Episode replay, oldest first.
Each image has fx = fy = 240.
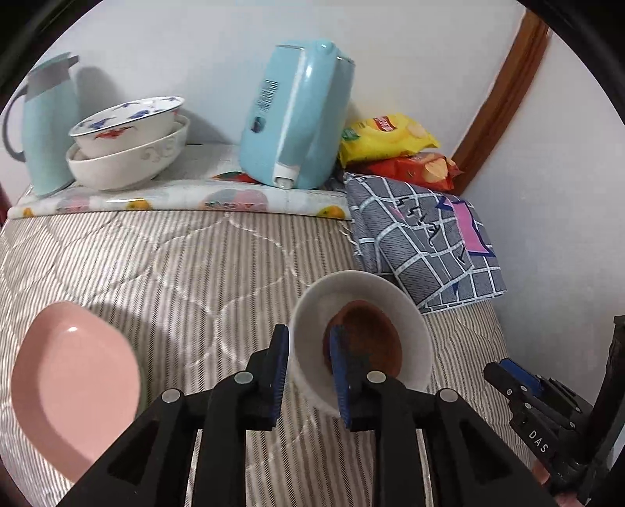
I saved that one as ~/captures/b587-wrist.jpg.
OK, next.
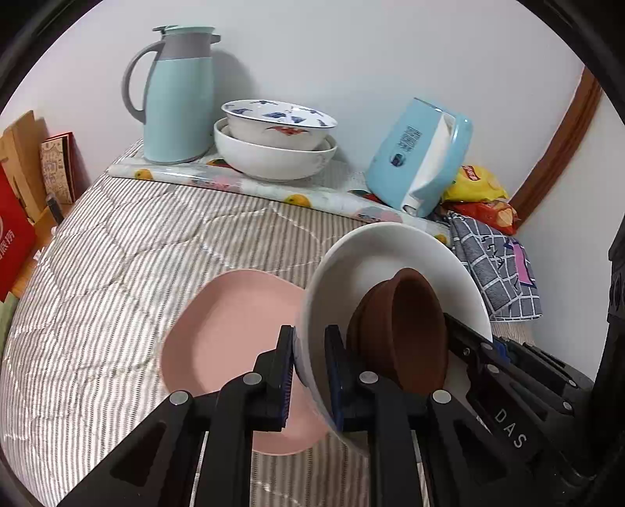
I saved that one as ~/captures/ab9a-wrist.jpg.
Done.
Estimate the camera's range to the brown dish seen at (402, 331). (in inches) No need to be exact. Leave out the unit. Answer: 5
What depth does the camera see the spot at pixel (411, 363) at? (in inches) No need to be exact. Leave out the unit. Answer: 5
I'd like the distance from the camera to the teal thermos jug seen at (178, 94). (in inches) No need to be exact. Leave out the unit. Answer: 9
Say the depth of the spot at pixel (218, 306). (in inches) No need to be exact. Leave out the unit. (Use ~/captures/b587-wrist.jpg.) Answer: 8
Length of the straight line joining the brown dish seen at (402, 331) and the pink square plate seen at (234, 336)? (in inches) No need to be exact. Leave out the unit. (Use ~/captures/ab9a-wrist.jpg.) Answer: 6
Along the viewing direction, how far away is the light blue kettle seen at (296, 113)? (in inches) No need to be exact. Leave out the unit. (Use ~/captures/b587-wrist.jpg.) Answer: 7
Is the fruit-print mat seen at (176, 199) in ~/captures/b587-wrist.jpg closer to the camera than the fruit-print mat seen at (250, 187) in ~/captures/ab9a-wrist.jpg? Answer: Yes
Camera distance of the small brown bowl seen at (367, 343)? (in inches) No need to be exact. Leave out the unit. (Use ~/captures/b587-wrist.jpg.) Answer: 7
